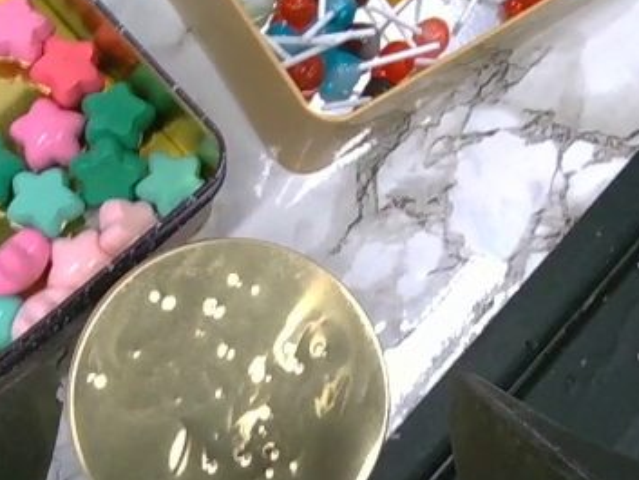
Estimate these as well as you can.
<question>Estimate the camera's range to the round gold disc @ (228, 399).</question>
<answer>Approximately 17.4 cm.</answer>
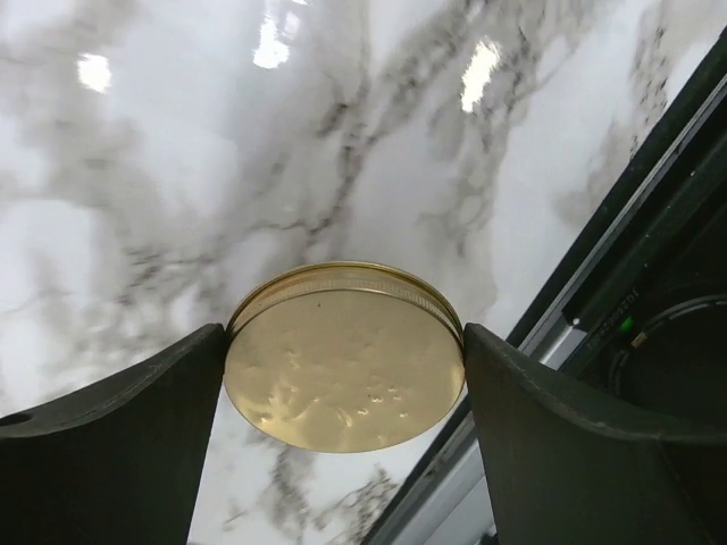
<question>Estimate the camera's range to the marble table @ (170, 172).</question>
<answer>Approximately 15.7 cm.</answer>
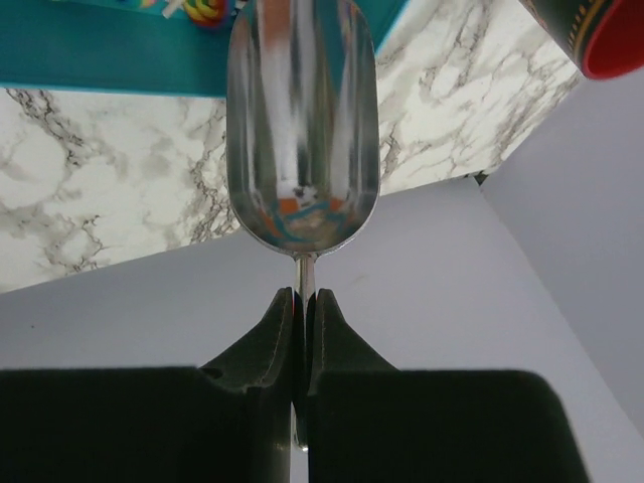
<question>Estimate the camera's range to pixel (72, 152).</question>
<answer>Approximately 24.8 cm.</answer>
